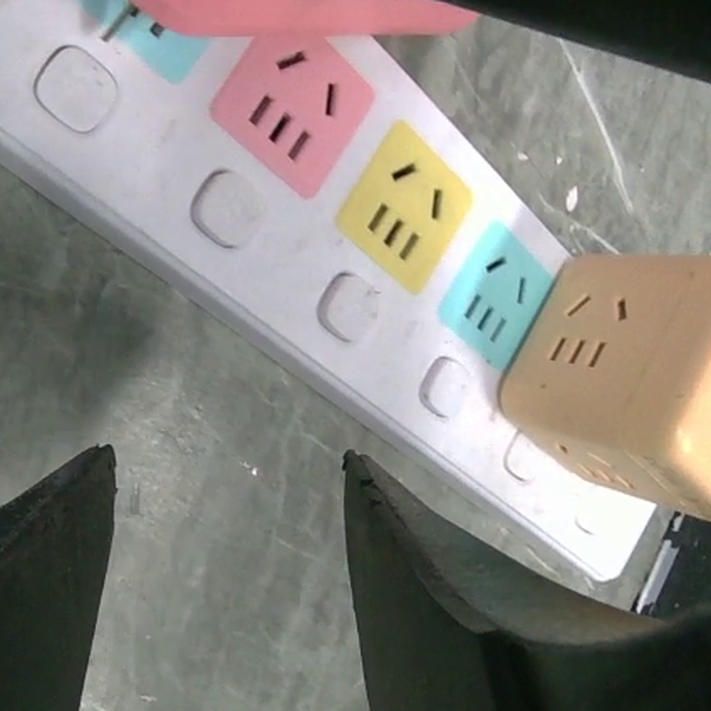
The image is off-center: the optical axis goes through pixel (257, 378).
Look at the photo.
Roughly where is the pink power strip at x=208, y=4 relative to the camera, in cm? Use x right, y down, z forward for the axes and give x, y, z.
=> (-0.9, -6.5, 12.5)
